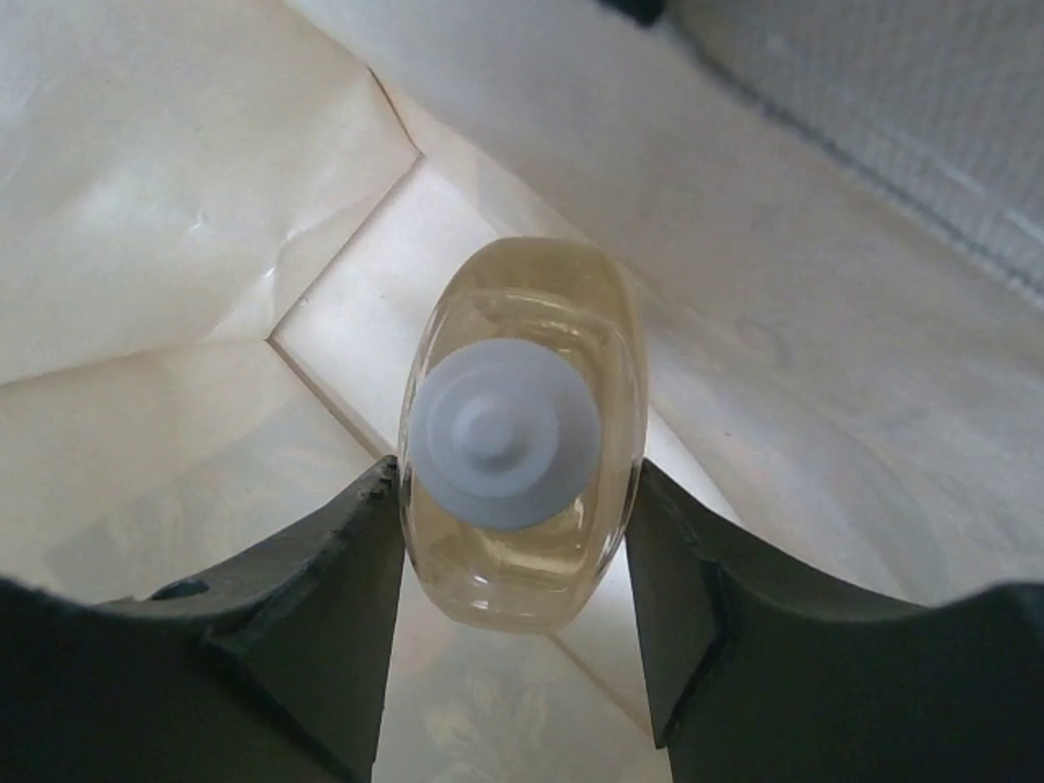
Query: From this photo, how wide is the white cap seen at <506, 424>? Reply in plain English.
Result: From the image, the width of the white cap seen at <506, 424> is estimated at 34 mm.
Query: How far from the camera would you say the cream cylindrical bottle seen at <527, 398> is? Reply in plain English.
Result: The cream cylindrical bottle seen at <527, 398> is at a depth of 111 mm.
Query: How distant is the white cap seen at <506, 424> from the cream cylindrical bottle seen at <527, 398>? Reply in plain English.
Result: The direct distance between the cream cylindrical bottle seen at <527, 398> and the white cap seen at <506, 424> works out to 6 mm.
